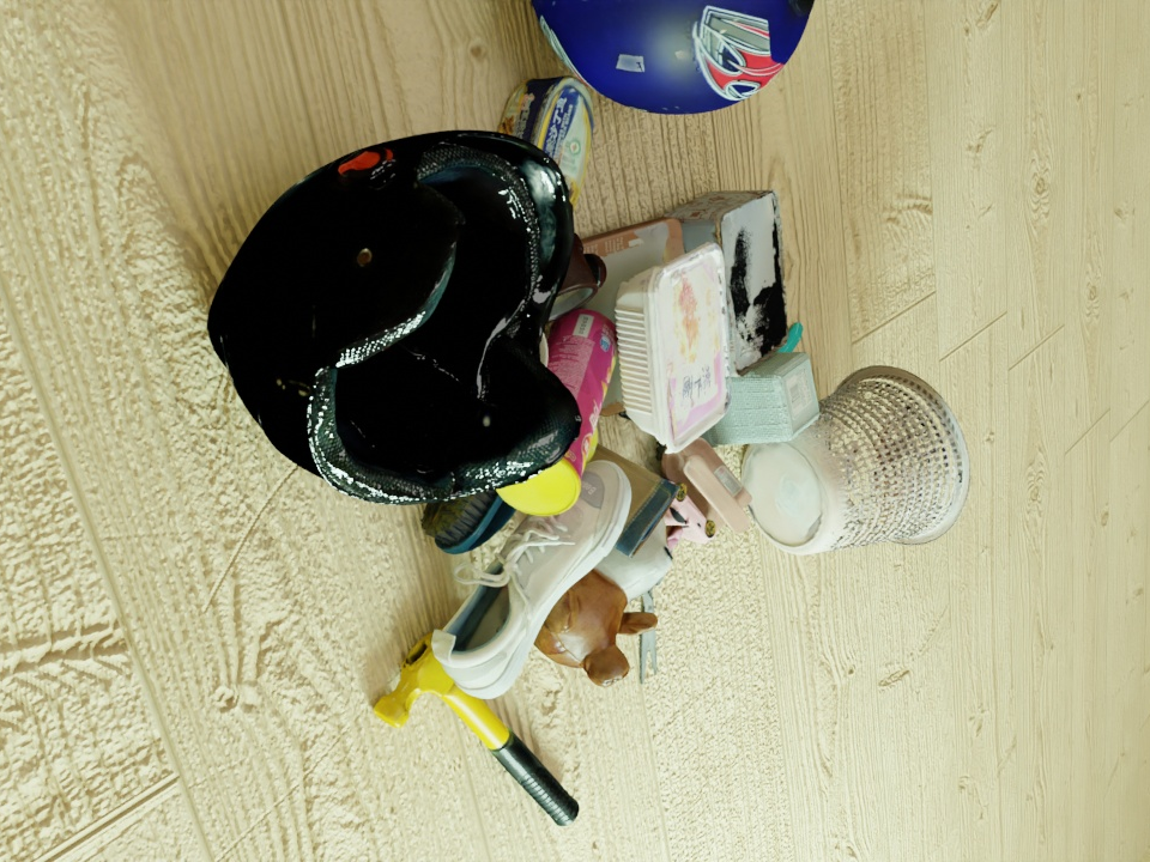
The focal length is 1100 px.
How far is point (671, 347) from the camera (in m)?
0.993
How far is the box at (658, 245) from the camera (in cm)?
111.9
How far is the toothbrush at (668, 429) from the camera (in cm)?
118.7
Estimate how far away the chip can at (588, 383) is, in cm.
95.5
